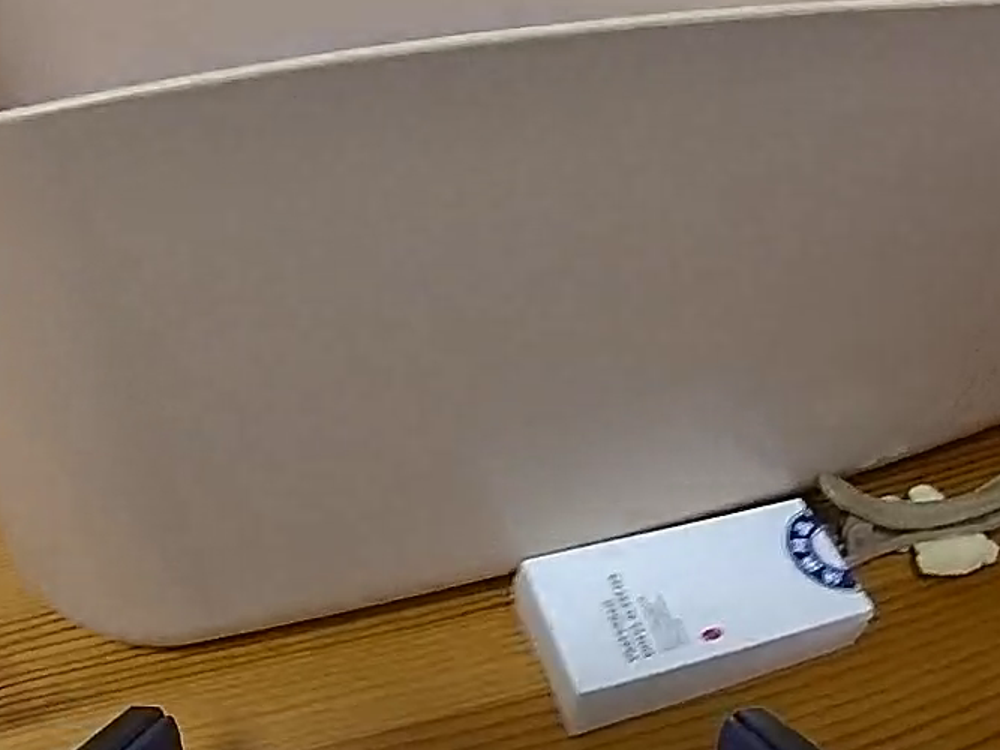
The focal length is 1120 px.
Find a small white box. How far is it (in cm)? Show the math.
Position in the image: (658, 618)
Edges: (670, 528), (718, 689)
Apparent size = sqrt((718 - 670)^2 + (689 - 528)^2) = 168 px
True size: about 3.2 cm
Distance = focal length * true size / apparent size = 1120 * 3.2 / 168 = 21.3 cm
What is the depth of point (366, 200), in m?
0.140
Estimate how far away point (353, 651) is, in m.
0.211
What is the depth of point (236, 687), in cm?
20.6
